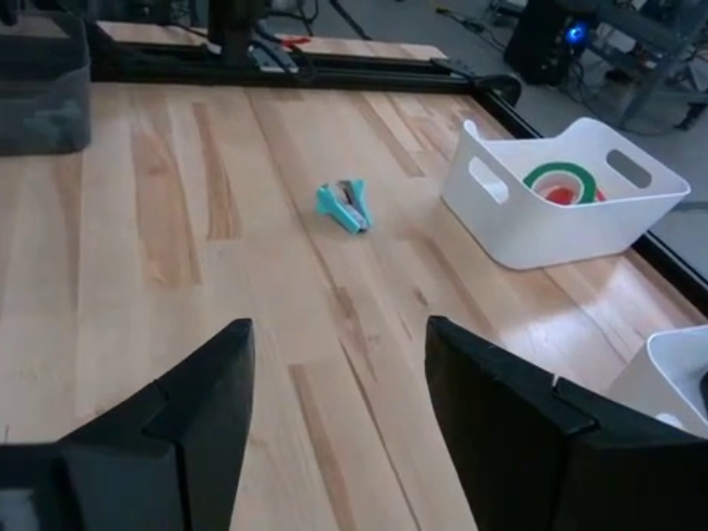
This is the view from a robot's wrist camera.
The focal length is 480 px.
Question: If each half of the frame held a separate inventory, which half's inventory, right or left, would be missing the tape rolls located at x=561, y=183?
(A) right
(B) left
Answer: B

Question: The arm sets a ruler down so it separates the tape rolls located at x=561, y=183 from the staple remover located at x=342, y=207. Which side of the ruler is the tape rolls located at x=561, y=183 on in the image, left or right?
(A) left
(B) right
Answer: B

